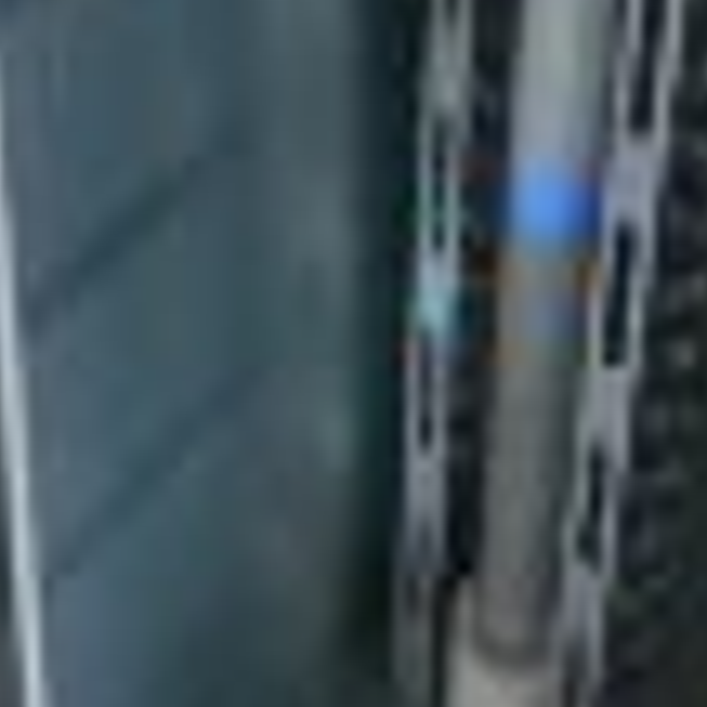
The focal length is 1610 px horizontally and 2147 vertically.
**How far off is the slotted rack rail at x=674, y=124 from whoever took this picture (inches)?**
6.7 inches

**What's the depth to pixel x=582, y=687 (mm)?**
200 millimeters

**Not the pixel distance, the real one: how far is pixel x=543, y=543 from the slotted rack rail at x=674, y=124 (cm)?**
4.9 centimeters

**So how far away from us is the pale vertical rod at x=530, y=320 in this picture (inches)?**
7.4 inches

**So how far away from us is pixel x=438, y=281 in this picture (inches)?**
7.5 inches

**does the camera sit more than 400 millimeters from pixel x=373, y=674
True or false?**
False

